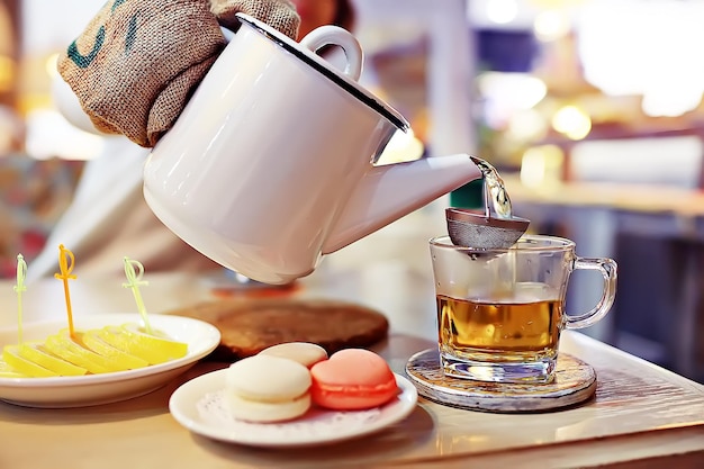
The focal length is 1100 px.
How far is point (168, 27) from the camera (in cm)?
66.2
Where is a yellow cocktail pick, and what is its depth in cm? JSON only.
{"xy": [65, 277], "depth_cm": 68.7}
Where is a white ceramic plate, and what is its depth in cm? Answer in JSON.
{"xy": [292, 433], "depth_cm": 56.1}
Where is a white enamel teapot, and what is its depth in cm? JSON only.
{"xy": [286, 159], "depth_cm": 62.4}
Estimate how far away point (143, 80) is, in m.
0.664
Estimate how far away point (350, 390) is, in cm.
58.9
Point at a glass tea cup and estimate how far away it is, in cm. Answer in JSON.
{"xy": [508, 307], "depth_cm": 63.9}
